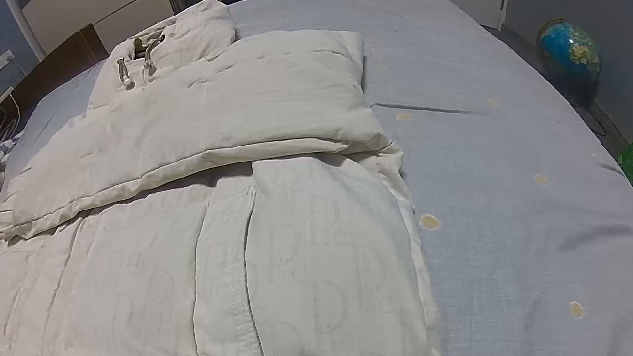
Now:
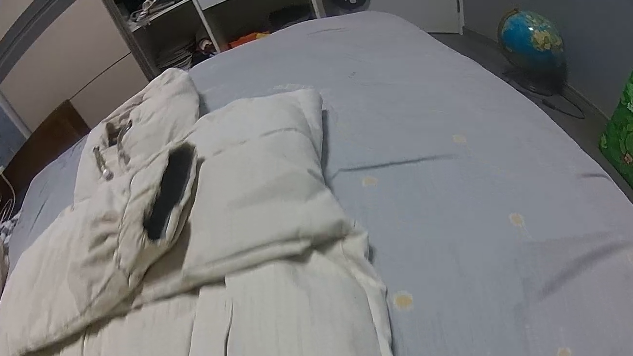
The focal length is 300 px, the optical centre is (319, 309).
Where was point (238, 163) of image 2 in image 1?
[282, 69]
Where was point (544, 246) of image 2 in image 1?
[563, 208]
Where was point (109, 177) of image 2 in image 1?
[130, 87]
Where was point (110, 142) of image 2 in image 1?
[136, 56]
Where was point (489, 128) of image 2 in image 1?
[521, 103]
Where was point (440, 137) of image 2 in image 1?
[475, 97]
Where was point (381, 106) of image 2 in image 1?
[420, 62]
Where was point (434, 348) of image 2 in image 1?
[458, 269]
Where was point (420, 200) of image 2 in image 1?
[452, 141]
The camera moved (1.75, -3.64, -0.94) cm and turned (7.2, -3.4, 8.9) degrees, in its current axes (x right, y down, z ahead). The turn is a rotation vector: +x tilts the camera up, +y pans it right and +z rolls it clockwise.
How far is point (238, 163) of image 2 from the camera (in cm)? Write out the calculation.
Match in image 1: (282, 69)
Lens distortion: too large to triangulate
Estimated depth ≈ 18.6 cm
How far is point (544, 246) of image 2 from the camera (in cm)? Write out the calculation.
Match in image 1: (563, 208)
Lens distortion: too large to triangulate
Estimated depth ≈ 16.0 cm
